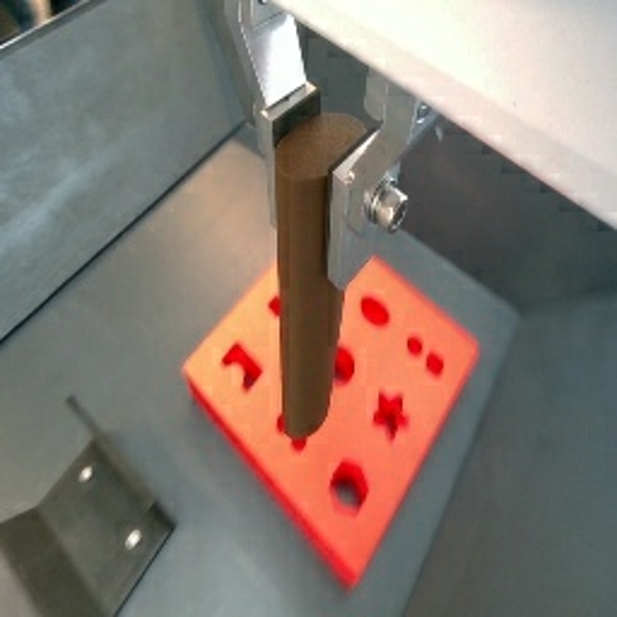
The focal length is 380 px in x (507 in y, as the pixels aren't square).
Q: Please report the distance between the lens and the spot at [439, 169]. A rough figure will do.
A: I'd say 49 centimetres.
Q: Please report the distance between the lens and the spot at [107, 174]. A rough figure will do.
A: I'd say 52 centimetres.
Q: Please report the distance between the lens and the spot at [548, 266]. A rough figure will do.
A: I'd say 45 centimetres.
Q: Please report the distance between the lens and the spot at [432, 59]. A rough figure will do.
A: I'd say 7 centimetres.
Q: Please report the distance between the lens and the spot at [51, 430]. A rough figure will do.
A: I'd say 41 centimetres.
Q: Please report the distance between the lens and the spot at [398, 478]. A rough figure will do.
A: I'd say 35 centimetres.
